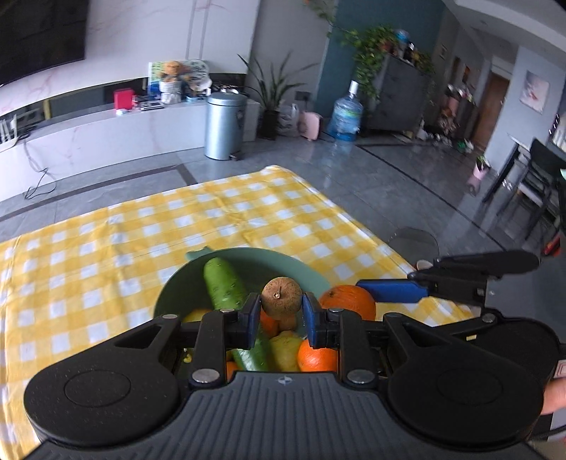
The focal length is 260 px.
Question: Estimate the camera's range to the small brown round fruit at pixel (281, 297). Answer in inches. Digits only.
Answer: 5.9

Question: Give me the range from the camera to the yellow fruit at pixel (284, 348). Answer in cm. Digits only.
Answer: 24.1

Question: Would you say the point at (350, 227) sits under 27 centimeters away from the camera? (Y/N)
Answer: N

